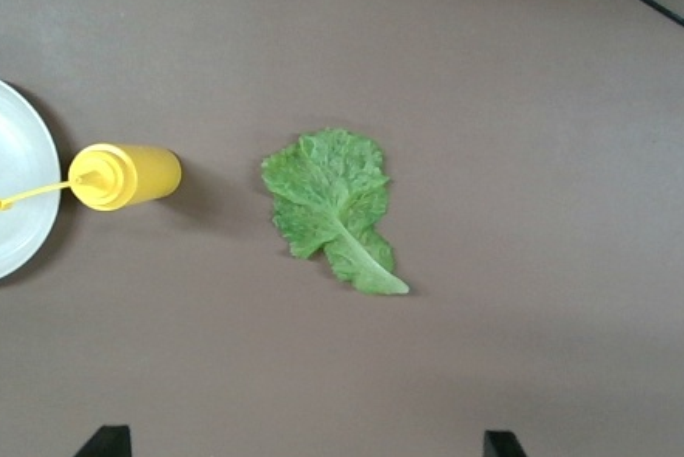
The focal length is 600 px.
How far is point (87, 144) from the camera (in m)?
0.556
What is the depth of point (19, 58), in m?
0.547
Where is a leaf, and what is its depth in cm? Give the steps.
Position in the image: (325, 180)
Edges: (315, 133), (350, 281)
Span in the image = √((350 − 315)² + (281 − 133)²) = 152 px
Actual span ≈ 14.0 cm
Distance from the camera = focal length × actual span ÷ span in the image = 600 × 14.0 ÷ 152 = 55.3 cm
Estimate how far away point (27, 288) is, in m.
0.570
